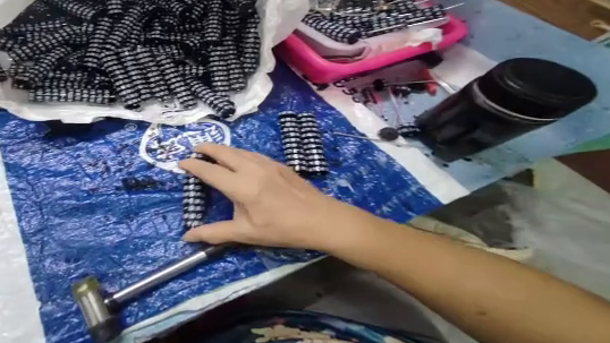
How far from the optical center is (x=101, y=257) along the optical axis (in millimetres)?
341

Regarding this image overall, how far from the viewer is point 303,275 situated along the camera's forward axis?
489 mm

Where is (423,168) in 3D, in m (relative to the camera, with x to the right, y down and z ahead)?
(0.121, -0.011, 0.477)

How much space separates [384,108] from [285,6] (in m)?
0.24

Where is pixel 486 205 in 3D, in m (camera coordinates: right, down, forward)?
(0.240, 0.050, 0.672)

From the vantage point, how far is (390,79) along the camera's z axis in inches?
21.76

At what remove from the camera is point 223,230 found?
0.34m

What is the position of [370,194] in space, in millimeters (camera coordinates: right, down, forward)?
(62, 28, 453)

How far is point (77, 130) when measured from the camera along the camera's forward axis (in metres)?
0.37

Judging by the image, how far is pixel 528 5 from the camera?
46.1 centimetres

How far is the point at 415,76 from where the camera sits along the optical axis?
22.12 inches

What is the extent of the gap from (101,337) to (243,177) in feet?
0.67

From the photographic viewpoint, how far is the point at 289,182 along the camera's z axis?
0.35 metres

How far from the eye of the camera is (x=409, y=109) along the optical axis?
0.53 meters
